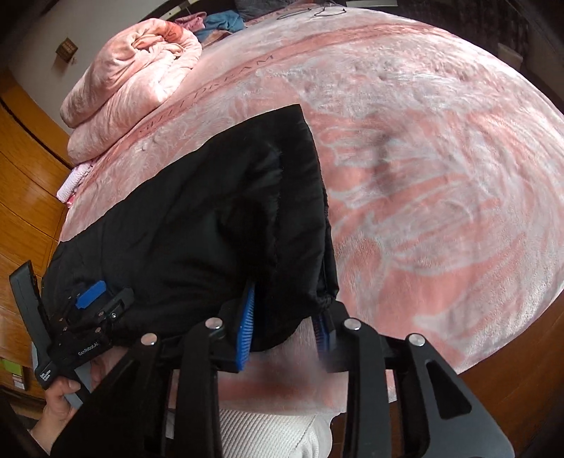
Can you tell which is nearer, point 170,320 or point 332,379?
point 332,379

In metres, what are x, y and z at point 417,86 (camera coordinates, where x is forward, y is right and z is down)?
(0.177, 0.157, -0.172)

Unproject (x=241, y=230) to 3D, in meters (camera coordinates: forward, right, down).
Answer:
(0.141, -0.028, -0.001)

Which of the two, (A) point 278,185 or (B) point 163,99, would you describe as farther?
(B) point 163,99

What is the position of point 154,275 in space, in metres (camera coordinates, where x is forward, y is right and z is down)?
(0.157, -0.109, 0.037)

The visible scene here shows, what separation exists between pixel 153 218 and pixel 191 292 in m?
0.094

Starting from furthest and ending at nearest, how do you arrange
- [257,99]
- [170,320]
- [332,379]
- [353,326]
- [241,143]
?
[257,99], [241,143], [170,320], [332,379], [353,326]

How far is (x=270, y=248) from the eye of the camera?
0.408 ft

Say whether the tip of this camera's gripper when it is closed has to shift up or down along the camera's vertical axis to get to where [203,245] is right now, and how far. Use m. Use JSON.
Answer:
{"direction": "up", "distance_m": 0.027}

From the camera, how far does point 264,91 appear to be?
10.75 inches

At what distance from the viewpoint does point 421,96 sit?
16.8 centimetres

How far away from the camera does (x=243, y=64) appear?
387 millimetres

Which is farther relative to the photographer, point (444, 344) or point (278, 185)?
point (278, 185)

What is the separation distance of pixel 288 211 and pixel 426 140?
0.137m

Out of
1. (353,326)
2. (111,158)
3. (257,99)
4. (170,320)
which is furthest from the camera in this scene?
(111,158)

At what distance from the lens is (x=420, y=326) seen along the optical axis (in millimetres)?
93

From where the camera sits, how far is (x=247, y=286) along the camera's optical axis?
11.0 centimetres

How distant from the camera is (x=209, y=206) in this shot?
0.524 feet

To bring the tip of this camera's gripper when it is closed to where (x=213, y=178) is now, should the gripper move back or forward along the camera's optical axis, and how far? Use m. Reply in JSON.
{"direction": "forward", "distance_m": 0.040}

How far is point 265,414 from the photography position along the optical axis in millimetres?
99

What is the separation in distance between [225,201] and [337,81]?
21.6 cm

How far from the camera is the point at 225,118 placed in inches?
10.68

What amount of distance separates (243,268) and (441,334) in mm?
126

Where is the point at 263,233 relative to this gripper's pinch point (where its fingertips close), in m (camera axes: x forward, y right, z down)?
(0.001, -0.014, -0.036)

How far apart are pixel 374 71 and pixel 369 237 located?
245mm

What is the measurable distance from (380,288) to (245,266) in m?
0.082

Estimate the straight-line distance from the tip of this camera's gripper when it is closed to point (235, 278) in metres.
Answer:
0.033
